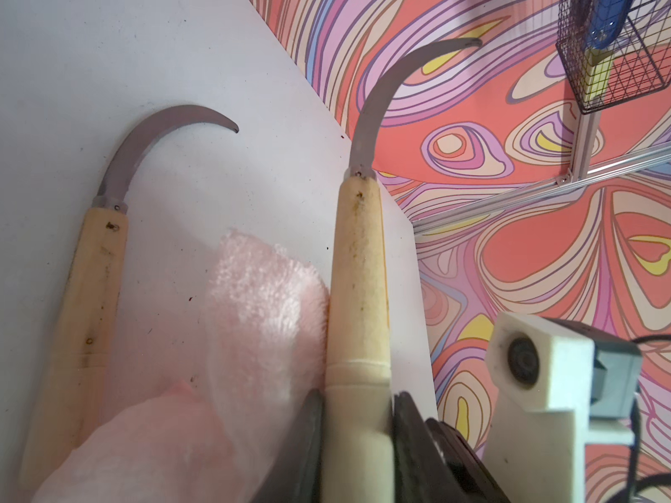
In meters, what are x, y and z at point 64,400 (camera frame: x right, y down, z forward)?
(-0.125, 0.065, 0.140)

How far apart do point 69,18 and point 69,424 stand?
236 millimetres

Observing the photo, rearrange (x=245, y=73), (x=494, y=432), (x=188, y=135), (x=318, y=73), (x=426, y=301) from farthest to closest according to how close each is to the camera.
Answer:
1. (x=426, y=301)
2. (x=318, y=73)
3. (x=245, y=73)
4. (x=188, y=135)
5. (x=494, y=432)

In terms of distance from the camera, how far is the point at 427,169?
0.72 meters

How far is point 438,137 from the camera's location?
24.85 inches

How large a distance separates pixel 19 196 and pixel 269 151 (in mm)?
226

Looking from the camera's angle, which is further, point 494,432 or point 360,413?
point 494,432

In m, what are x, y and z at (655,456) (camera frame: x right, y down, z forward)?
(0.584, 0.350, 0.478)

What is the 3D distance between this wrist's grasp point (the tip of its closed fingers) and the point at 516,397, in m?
0.07

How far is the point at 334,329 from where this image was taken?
10.2 cm

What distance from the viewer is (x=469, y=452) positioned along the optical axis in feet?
0.45

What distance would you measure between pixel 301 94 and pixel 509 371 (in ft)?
1.51

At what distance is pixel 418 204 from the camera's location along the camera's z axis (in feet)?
2.74

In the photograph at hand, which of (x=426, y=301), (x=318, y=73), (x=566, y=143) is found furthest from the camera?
(x=426, y=301)

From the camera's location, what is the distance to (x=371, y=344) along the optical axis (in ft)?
0.32

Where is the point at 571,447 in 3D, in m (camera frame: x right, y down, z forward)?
(0.088, 0.069, 0.100)

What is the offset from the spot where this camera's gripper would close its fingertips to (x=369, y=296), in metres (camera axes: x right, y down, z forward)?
(0.006, -0.033, 0.009)

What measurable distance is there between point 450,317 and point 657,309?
1.386 feet

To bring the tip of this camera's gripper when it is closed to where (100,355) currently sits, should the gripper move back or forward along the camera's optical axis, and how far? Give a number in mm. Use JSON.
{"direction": "forward", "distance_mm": 59}

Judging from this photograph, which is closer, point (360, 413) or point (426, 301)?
point (360, 413)

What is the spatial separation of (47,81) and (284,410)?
0.757 feet

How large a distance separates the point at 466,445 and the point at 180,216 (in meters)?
0.24

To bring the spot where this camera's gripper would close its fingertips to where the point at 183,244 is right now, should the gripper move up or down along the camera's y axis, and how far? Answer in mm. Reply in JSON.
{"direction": "up", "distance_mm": 54}

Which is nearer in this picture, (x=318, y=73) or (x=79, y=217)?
(x=79, y=217)

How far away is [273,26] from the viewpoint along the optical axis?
0.44 meters

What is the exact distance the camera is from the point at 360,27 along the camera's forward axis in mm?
444

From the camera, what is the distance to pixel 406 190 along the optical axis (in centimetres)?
78.5
